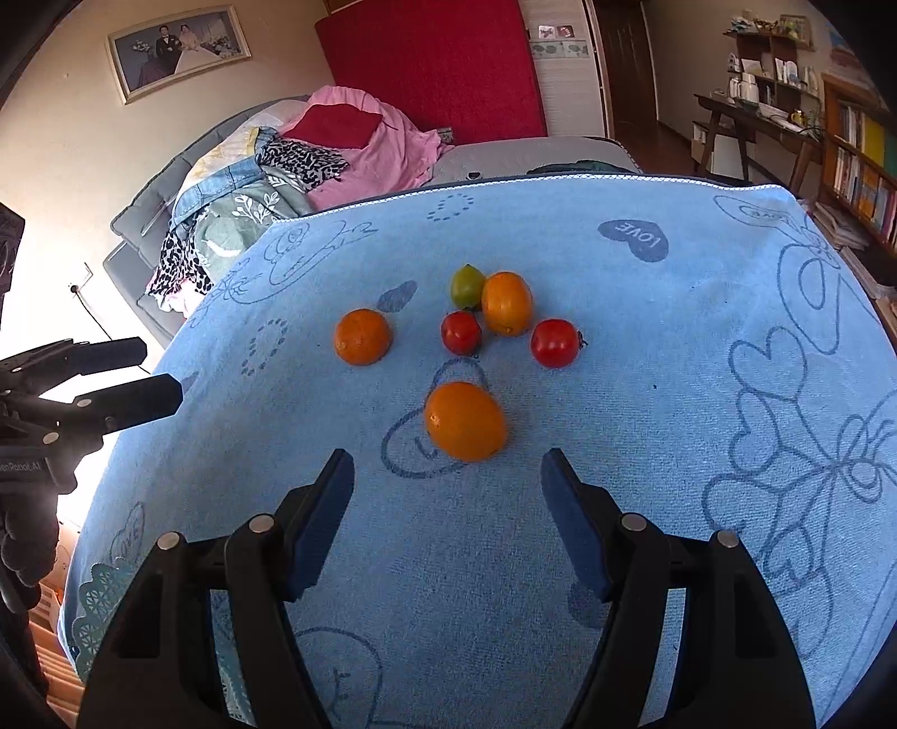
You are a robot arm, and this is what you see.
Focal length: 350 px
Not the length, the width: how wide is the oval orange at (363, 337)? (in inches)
1.6

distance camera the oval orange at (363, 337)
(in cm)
22.1

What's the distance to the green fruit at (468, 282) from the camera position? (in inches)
9.0

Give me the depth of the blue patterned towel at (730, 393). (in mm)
149

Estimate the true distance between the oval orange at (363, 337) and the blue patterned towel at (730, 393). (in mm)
233

